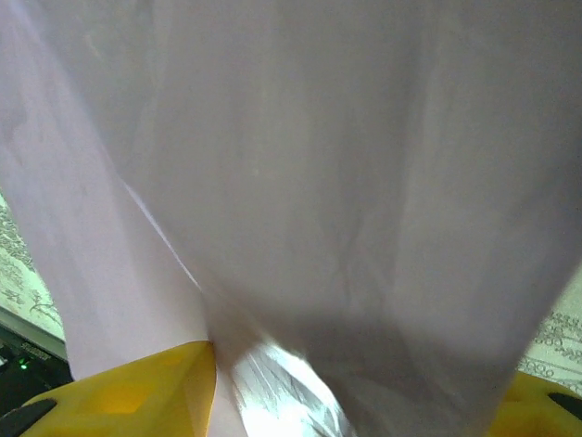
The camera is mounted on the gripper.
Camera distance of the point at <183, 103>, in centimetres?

About 10.0 cm.

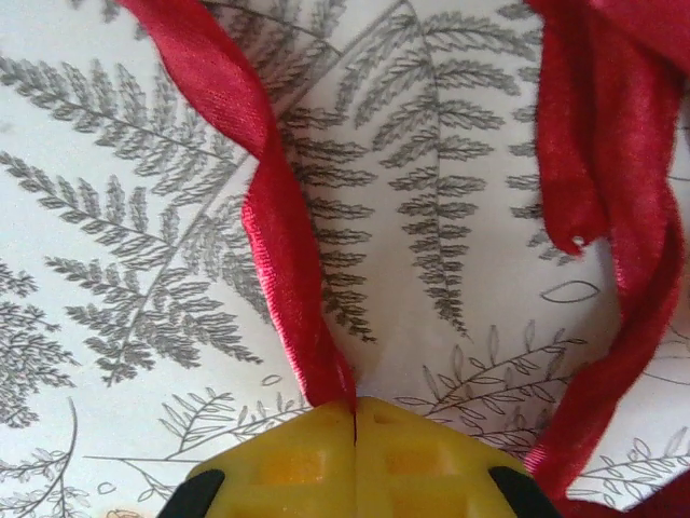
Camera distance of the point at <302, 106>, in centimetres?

About 6.6 cm.

